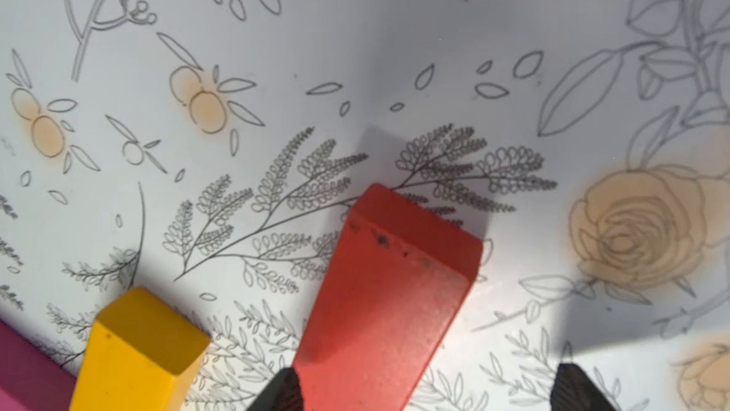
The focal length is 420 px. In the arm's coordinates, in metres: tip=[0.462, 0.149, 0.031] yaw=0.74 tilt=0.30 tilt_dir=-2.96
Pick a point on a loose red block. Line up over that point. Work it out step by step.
Loose red block: at (389, 311)
Spot straight below the gripper: (426, 389)
Gap right in the image ~ -0.009 m
Gap up in the image ~ 0.019 m
Image right, in the arm's axes = (cos(yaw), sin(yaw)) = (cos(0.74), sin(0.74)) = (0.738, 0.674)
Image up, in the arm's axes = (-sin(yaw), cos(yaw)) = (-0.674, 0.738)
Move = gap right * image right + gap up * image up = -0.009 * (0.738, 0.674) + 0.019 * (-0.674, 0.738) = (-0.019, 0.008) m
Goal = tip + move = (0.462, 0.149) + (-0.019, 0.008) = (0.443, 0.157) m
Distance to move = sqrt((-0.019)**2 + 0.008**2) = 0.021 m
Lined up to begin with (within 0.02 m)? 0.021 >= 0.02, so no
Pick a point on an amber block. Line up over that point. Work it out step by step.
Amber block: at (132, 376)
Spot straight below the gripper: (426, 389)
Gap right in the image ~ -0.088 m
Gap up in the image ~ -0.019 m (as if seen from straight overhead; perspective puts the point's pixel above the landing spot)
Image right, in the arm's axes = (cos(yaw), sin(yaw)) = (cos(0.74), sin(0.74)) = (0.738, 0.674)
Image up, in the arm's axes = (-sin(yaw), cos(yaw)) = (-0.674, 0.738)
Move = gap right * image right + gap up * image up = -0.088 * (0.738, 0.674) + (-0.019) * (-0.674, 0.738) = (-0.052, -0.073) m
Goal = tip + move = (0.462, 0.149) + (-0.052, -0.073) = (0.410, 0.076) m
Distance to move = sqrt((-0.052)**2 + (-0.073)**2) = 0.090 m
Lined up to begin with (within 0.02 m)? 0.090 >= 0.02, so no
